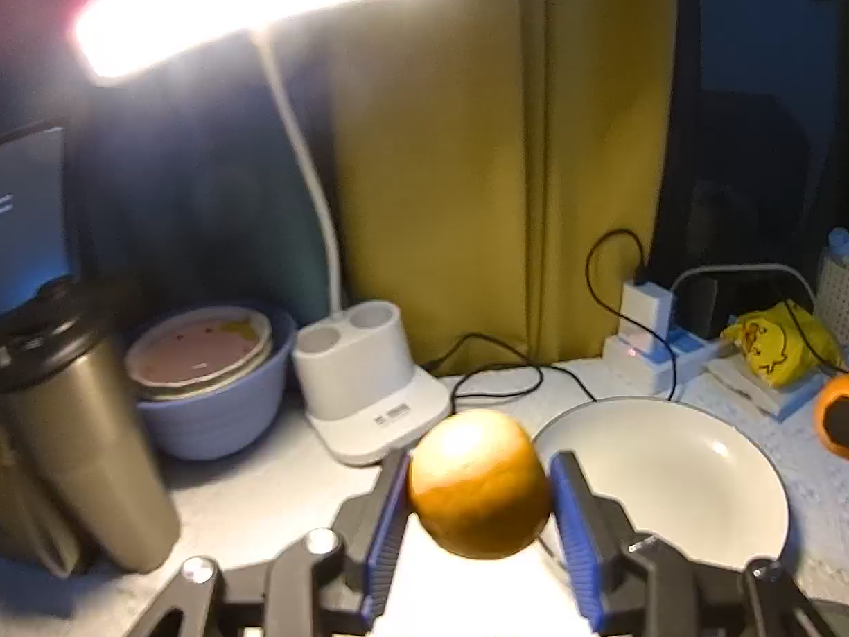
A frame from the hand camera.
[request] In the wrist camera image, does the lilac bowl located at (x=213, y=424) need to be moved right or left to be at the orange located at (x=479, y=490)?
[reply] Right
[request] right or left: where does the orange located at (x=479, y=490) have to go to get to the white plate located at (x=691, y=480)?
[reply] Right
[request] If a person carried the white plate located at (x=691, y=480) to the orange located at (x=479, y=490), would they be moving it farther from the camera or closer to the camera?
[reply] Closer
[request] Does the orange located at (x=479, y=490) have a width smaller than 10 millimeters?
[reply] Nope
